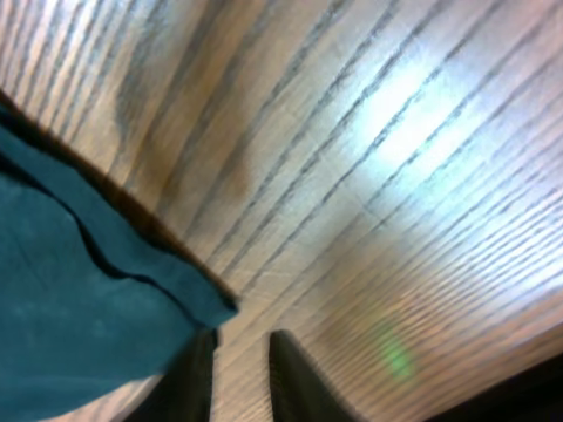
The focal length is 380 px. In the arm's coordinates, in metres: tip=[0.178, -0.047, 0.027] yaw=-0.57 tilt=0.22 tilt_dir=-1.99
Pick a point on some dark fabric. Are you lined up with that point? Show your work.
Dark fabric: pixel (33, 310)
Where the gripper would land: (236, 247)
Gap right in the picture ≈ -0.075 m
Gap up in the picture ≈ -0.029 m
Picture right, in the arm's axes = (cos(yaw), sin(yaw)) = (cos(-0.57), sin(-0.57)) = (0.842, -0.540)
Picture up, in the arm's axes = (-sin(yaw), cos(yaw)) = (0.540, 0.842)
Move = gap right · picture right + gap up · picture up = -0.075 · (0.842, -0.540) + (-0.029) · (0.540, 0.842) = (-0.079, 0.016) m
Goal = tip + move = (0.178, -0.047) + (-0.079, 0.016) = (0.099, -0.031) m
Length of the move = √((-0.079)² + 0.016²) = 0.081 m
Lined up (within 0.02 m)? 0.081 ≥ 0.02, so no
